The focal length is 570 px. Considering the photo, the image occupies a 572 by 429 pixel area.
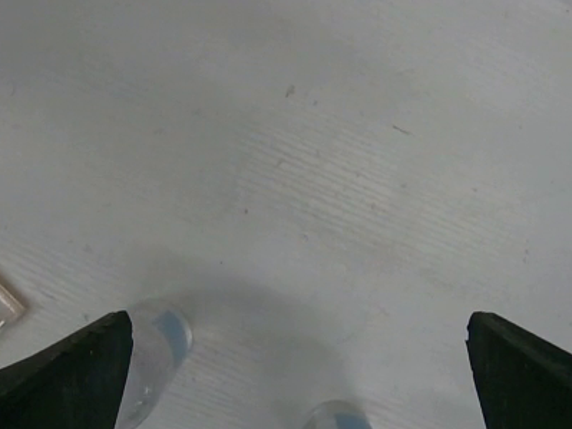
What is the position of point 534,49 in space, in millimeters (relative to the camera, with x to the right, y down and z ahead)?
(135, -90, 305)

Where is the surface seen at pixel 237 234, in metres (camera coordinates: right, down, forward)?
(-0.025, 0.011, 0.297)

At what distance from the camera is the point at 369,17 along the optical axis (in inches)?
11.89

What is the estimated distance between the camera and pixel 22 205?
0.29 m

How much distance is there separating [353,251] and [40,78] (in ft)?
0.61

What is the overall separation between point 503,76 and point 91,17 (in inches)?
8.67

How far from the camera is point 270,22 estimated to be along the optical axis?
0.985ft

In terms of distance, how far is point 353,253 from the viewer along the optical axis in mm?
299

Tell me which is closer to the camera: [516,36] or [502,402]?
[502,402]

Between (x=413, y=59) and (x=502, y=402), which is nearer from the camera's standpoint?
(x=502, y=402)

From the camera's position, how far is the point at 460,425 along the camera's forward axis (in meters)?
0.30

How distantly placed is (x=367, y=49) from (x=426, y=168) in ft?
0.23

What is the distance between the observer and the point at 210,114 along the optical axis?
298 millimetres

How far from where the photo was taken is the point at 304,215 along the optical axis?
29.9 centimetres

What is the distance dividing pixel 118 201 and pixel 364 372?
0.518ft

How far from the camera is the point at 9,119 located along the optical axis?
0.966ft

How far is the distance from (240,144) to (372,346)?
12.8 cm

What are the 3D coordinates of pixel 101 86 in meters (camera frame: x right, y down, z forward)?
(-0.095, -0.066, 0.297)

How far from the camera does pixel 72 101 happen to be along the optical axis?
296 mm

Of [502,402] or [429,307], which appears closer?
[502,402]

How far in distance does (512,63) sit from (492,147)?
4.7 cm
